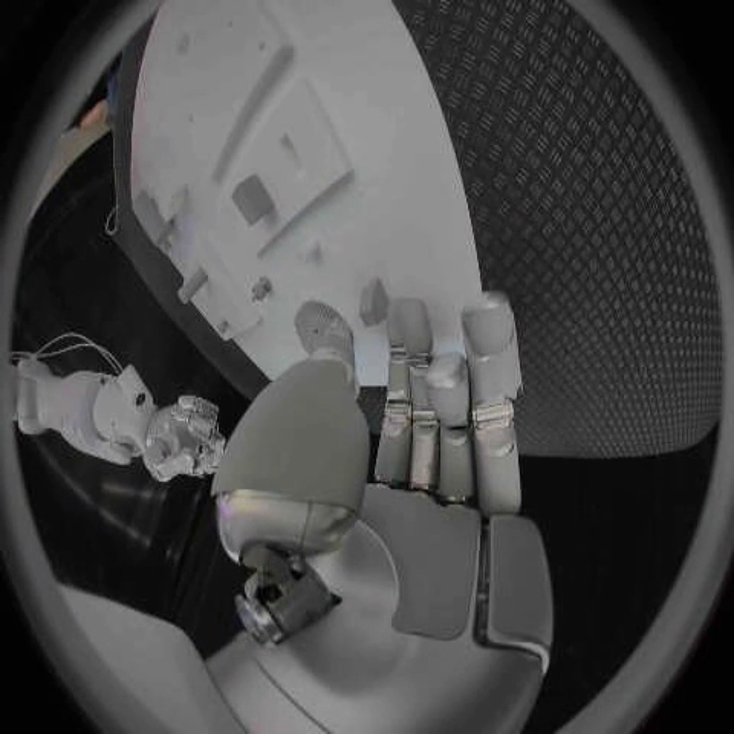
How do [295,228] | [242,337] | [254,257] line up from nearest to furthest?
1. [295,228]
2. [254,257]
3. [242,337]

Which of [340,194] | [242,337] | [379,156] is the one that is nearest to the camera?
[379,156]

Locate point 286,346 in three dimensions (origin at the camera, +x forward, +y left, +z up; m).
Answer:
(0.249, 0.105, 0.022)

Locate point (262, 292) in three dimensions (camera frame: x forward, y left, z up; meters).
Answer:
(0.180, 0.104, 0.059)

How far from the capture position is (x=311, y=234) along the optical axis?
13.1 centimetres

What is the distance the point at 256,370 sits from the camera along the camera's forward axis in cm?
39.0

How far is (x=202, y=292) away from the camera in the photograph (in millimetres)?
223

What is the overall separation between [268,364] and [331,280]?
0.21m

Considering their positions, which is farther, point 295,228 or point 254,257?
point 254,257

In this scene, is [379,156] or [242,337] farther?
[242,337]

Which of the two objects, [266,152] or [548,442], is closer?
[266,152]

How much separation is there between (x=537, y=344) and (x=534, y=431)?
0.12 m

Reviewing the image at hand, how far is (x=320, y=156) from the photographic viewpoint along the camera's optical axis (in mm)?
85

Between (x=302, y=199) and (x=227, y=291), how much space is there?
162mm

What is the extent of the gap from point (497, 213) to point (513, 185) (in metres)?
0.01

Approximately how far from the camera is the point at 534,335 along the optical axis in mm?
120

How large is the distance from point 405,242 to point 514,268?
0.07 metres

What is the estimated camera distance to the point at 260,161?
92mm

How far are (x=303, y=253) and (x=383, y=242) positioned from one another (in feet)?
0.18

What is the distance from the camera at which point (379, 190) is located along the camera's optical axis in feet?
0.32

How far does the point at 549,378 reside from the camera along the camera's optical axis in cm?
13.5

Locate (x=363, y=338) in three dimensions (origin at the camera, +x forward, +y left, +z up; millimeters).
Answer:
(186, 6, 22)

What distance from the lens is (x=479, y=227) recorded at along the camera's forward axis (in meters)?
0.10
